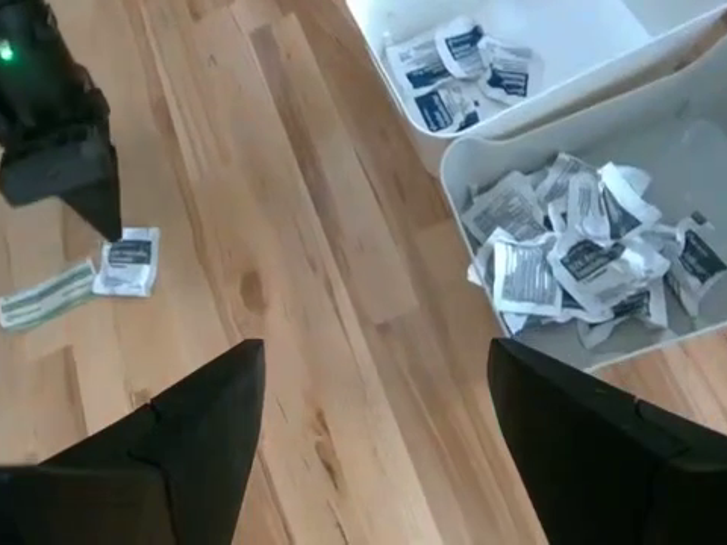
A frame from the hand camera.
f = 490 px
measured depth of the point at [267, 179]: 14.9 in
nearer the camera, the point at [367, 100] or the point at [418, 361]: the point at [418, 361]
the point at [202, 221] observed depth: 14.9 in
